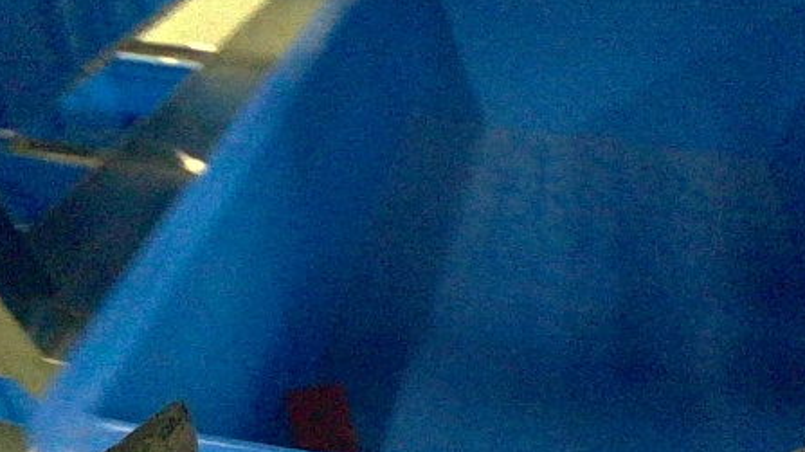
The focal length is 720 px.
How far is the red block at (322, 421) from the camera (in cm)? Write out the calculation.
True span ~ 3.1 cm
Edge pixels: (291, 426), (350, 418)
Span in pixels = sqrt((350 - 291)**2 + (426 - 418)**2) = 60 px
Depth = focal length * true span / span in pixels = 720 * 3.1 / 60 = 37.2 cm
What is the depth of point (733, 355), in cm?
45.8
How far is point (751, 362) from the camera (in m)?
0.453
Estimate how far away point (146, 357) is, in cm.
23.0
